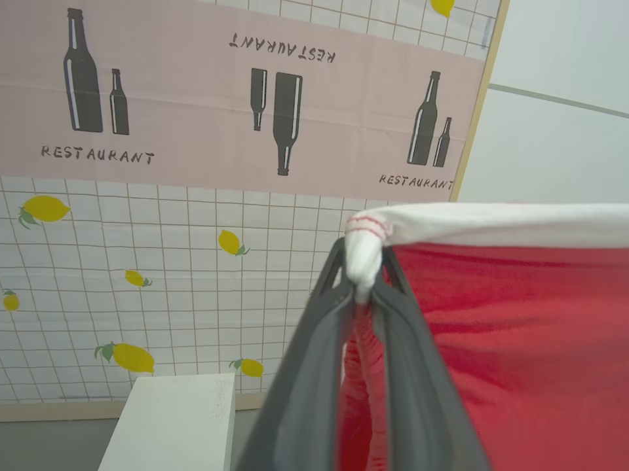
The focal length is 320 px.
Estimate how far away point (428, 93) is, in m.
0.620
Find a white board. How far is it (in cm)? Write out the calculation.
Location: (174, 430)
Edge pixels: (118, 422), (233, 422)
Size in pixels = 233 - 118 = 115 px
Physical size ~ 22.8 cm
Distance from the camera = focal length * physical size / size in pixels = 320 * 22.8 / 115 = 63.4 cm
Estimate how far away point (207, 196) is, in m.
0.588
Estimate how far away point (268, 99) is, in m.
0.550
